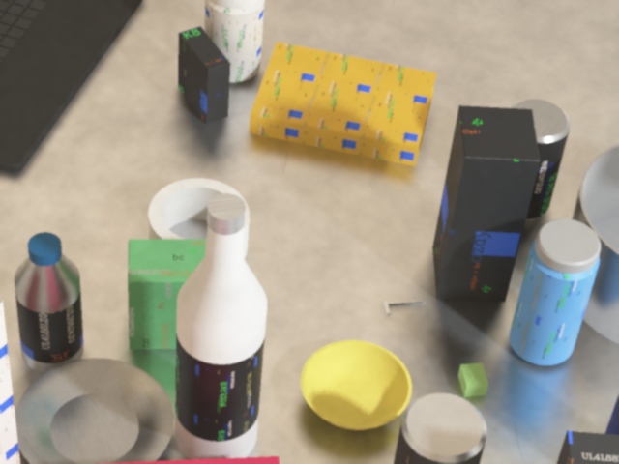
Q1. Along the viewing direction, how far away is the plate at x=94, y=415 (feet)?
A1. 4.7 feet

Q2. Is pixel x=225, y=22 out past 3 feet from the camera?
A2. yes

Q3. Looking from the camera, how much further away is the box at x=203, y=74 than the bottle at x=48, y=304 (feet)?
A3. 0.9 feet

